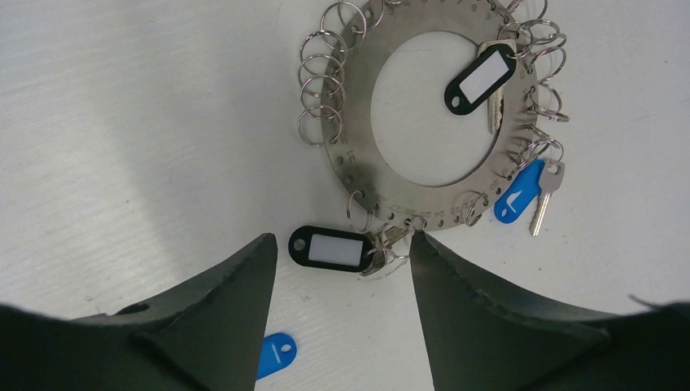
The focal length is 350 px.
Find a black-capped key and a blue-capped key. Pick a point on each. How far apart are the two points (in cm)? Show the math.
Black-capped key: pixel (480, 79), depth ≈ 20.2 cm
Blue-capped key: pixel (518, 191), depth ≈ 22.9 cm
Offset across the image ≈ 7.3 cm
Depth offset = 22.9 − 20.2 = 2.7 cm
Distance = √(offset across the image² + depth offset²) = √(7.3² + 2.7²) = 7.8 cm
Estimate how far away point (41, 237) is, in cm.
15.9
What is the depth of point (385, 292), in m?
0.217
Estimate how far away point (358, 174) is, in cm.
19.6
